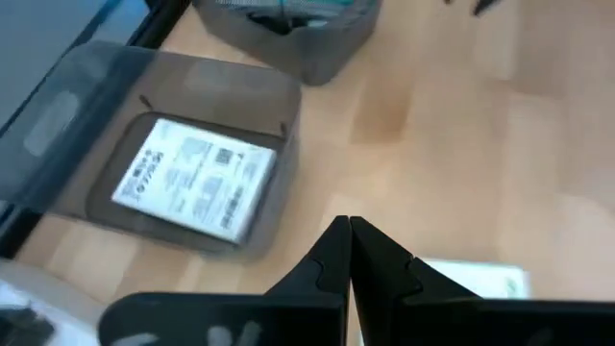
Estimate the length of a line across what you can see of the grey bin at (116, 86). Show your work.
True size ≈ 15.2 cm
Edge pixels: (135, 233), (163, 53)
Apparent size = √((163 − 135)² + (233 − 53)²) = 182 px
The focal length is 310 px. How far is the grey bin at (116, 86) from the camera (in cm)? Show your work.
Distance from the camera = focal length × true size / apparent size = 310 × 15.2 / 182 = 25.9 cm
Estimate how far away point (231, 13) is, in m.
0.313
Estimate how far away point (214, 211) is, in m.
0.250
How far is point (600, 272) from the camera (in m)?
0.238
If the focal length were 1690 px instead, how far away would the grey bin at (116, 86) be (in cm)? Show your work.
Distance from the camera = focal length × true size / apparent size = 1690 × 15.2 / 182 = 141.1 cm
